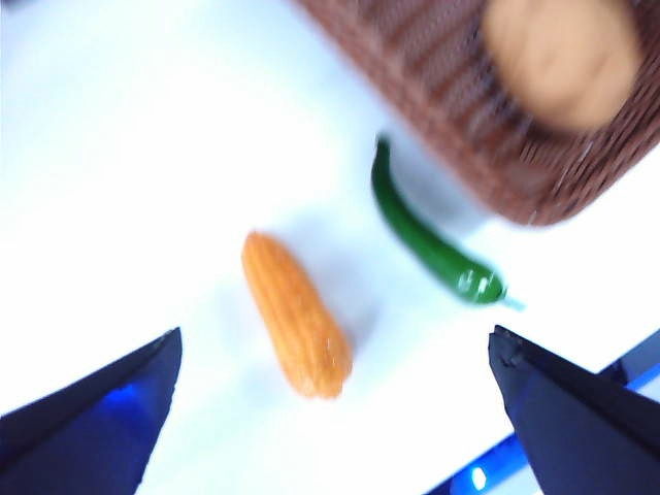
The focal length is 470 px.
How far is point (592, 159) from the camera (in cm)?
28.9
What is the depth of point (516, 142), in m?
0.31
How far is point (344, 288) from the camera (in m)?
0.37
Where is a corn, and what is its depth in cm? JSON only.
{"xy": [312, 350], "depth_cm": 30.3}
